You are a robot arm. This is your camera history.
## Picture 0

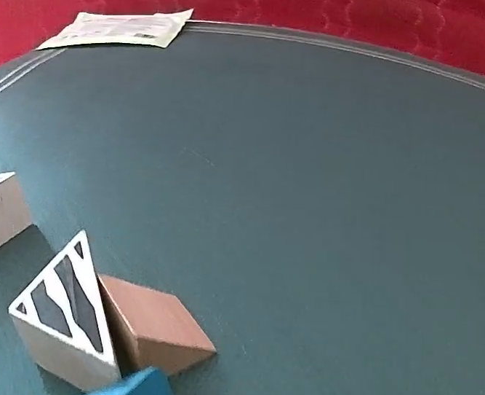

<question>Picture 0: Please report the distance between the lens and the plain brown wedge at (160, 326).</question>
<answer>Roughly 0.132 metres from the viewpoint.</answer>
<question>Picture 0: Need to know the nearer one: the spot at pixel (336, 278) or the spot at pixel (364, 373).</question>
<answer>Closer: the spot at pixel (364, 373)</answer>
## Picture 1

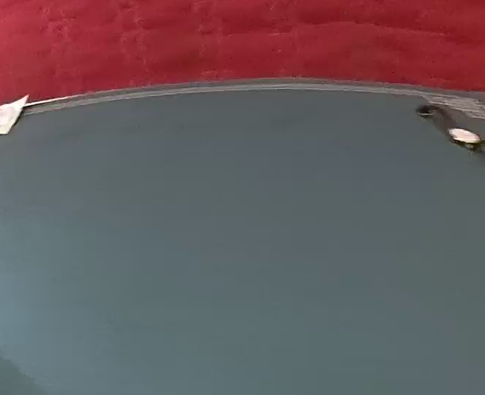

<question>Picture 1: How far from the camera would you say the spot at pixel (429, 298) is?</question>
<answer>The depth is 0.236 metres.</answer>
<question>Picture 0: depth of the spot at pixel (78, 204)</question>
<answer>Looks like 0.211 metres.</answer>
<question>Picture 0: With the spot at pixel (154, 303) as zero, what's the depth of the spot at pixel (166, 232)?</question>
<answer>The spot at pixel (166, 232) is 0.052 metres farther back.</answer>
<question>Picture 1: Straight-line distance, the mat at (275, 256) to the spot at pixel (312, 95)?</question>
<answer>I'd say 0.298 metres.</answer>
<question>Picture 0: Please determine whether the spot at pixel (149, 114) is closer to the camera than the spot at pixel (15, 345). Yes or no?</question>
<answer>No.</answer>
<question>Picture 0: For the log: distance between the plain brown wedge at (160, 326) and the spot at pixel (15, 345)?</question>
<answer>That's roughly 0.059 metres.</answer>
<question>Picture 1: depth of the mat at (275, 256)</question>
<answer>0.268 metres, roughly.</answer>
